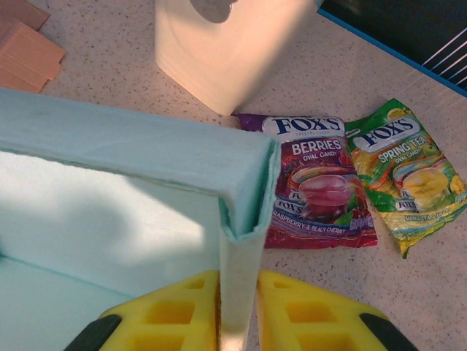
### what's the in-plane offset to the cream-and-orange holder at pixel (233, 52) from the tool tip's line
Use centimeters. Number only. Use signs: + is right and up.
(-0.3, +6.1)

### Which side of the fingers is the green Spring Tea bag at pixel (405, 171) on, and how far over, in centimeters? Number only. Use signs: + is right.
+19.5

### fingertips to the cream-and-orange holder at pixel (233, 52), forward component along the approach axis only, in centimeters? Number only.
18.9

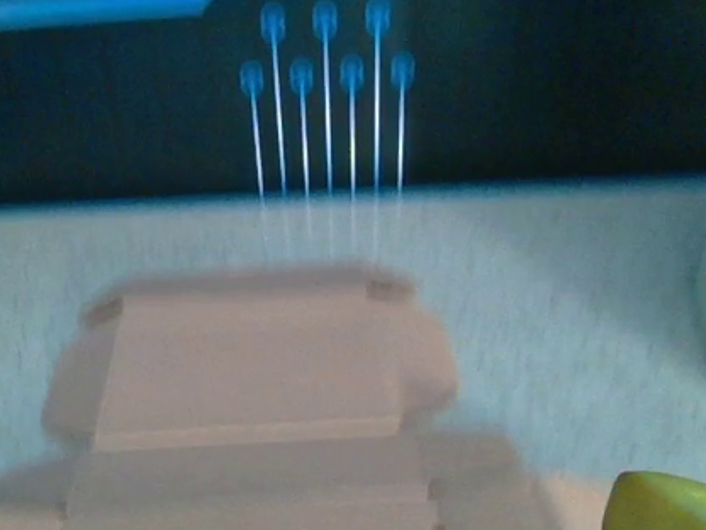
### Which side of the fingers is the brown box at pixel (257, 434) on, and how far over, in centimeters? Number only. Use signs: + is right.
-0.8

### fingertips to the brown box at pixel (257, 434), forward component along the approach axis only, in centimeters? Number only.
16.6

